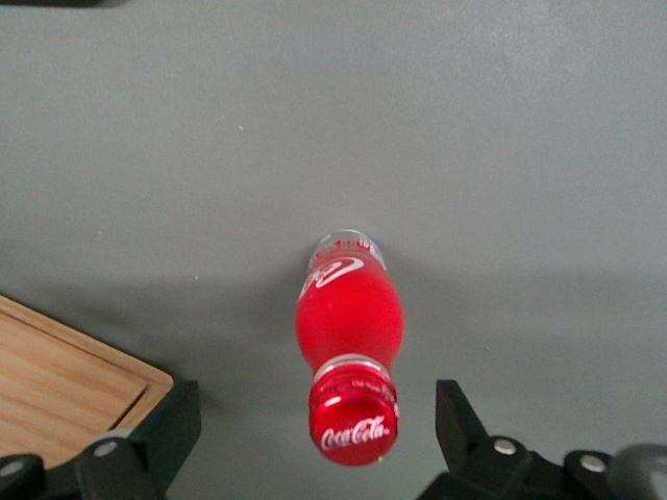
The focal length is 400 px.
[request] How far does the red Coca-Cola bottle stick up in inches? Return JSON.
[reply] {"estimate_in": 7.3}
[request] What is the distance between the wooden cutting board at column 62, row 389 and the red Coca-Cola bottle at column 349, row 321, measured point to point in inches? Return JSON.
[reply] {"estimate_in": 7.9}
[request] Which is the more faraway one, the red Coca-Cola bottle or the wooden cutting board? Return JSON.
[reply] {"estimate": "wooden cutting board"}
